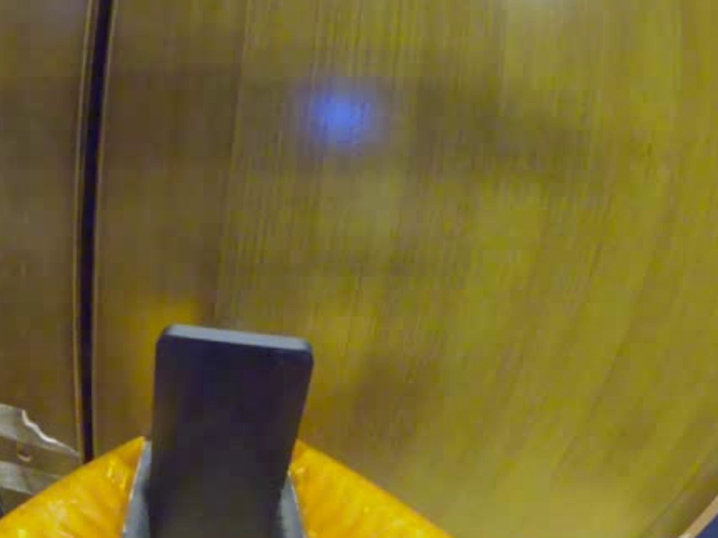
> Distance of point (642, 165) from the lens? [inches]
Roughly 5.2 inches
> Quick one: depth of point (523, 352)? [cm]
Roughly 14.8 centimetres
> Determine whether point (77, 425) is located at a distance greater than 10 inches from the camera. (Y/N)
N
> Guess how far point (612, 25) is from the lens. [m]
Roughly 0.116 metres
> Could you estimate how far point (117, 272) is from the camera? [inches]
Roughly 4.8 inches
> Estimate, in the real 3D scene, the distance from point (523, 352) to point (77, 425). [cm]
Roughly 13.4 centimetres
